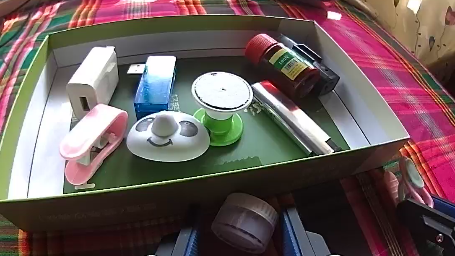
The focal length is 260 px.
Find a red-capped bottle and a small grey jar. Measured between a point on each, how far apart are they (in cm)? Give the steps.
Red-capped bottle: pixel (282, 66), depth: about 17.8 cm
Small grey jar: pixel (244, 230), depth: about 10.5 cm
Offset in the image plane: about 9.7 cm
Depth offset = 17.8 - 10.5 = 7.3 cm
Total distance = sqrt(offset in the image plane^2 + depth offset^2) = sqrt(9.7^2 + 7.3^2) = 12.1 cm
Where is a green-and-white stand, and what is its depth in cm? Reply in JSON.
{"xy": [222, 108], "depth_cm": 13.3}
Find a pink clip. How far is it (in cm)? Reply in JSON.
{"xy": [92, 141], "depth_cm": 11.4}
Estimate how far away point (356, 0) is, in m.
0.433
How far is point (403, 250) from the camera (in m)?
0.135
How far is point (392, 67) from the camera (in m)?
0.290
